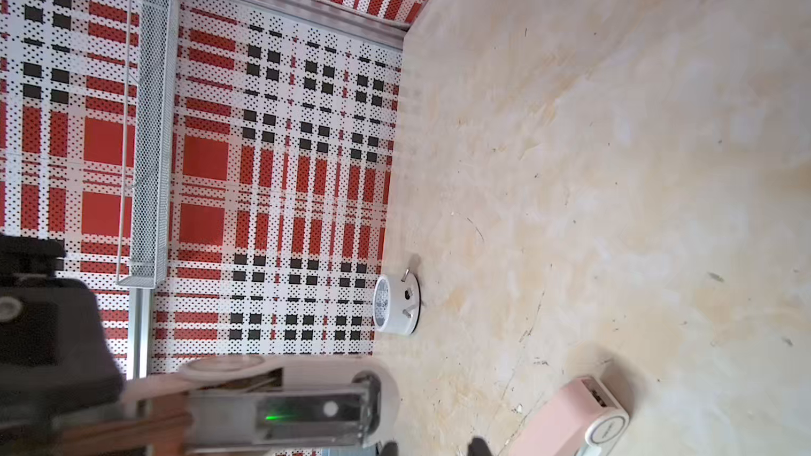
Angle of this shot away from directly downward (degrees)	73
